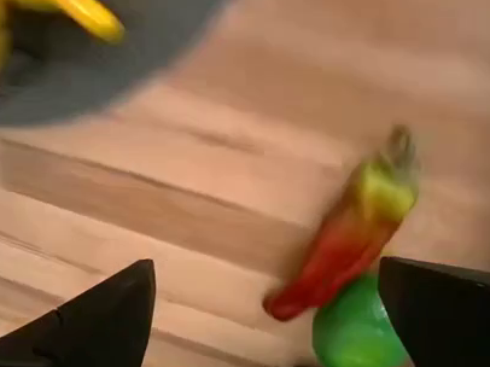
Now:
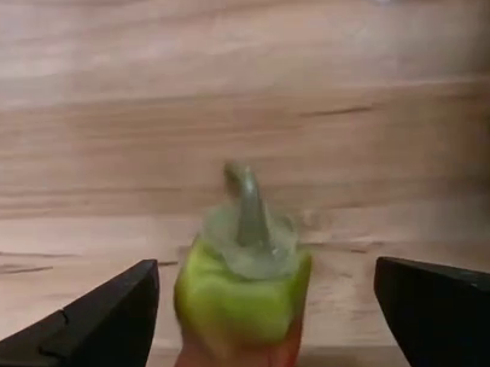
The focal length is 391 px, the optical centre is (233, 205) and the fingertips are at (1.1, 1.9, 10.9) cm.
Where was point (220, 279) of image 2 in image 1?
[383, 179]
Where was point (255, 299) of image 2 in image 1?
[396, 194]
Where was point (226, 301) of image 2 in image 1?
[383, 189]
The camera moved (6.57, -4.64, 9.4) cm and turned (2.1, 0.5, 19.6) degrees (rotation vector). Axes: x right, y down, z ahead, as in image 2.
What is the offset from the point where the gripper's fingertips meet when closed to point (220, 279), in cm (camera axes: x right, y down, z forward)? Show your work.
Match in image 1: (383, 179)
Lens distortion: small
Without the rotation = (383, 179) rotated by (-2.1, -0.5, -19.6) degrees = (364, 145)
Parallax in x = 364 - 220 = 144 px
Pixels from centre = 364 - 233 = 131 px
Depth = (focal length * move right - pixels from centre * move ahead) / parallax = (391 * 6.57 - 131 * 9.4) / 144 = (2568.87 - 1231.4) / 144 = 1337.47 / 144 = 9.3 cm
Right of the camera = (x - centre x) * depth / focal length = (220 - 233) * 9.3 / 391 = -0.3 cm
Down from the camera = (y - centre y) * depth / focal length = (279 - 205) * 9.3 / 391 = 1.8 cm
From the fingertips = (right, down, depth) - fingertips = (-0.3, 1.8, 9.3) - (1.1, 1.9, 10.9) = (-1.4, -0.1, -1.6) cm
If I closed now, would that point be between the fingertips? yes
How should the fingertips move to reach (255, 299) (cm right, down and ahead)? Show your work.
Match in image 1: (396, 194)
Lens distortion: small
Without the rotation = (396, 194) rotated by (-2.1, -0.5, -19.6) degrees = (381, 155)
Parallax in y = 155 - 299 = -144 px
Pixels from centre = 155 - 205 = -50 px
Depth = (focal length * move down - pixels from centre * move ahead) / parallax = (391 * (-4.64) - (-50) * 9.4) / (-144) = (-1814.24 - (-470)) / (-144) = -1344.24 / (-144) = 9.3 cm
Right of the camera = (x - centre x) * depth / focal length = (255 - 233) * 9.3 / 391 = 0.5 cm
Down from the camera = (y - centre y) * depth / focal length = (299 - 205) * 9.3 / 391 = 2.2 cm
From the fingertips = (right, down, depth) - fingertips = (0.5, 2.2, 9.3) - (1.1, 1.9, 10.9) = (-0.6, 0.3, -1.6) cm
If I closed now, would that point be between the fingertips? yes
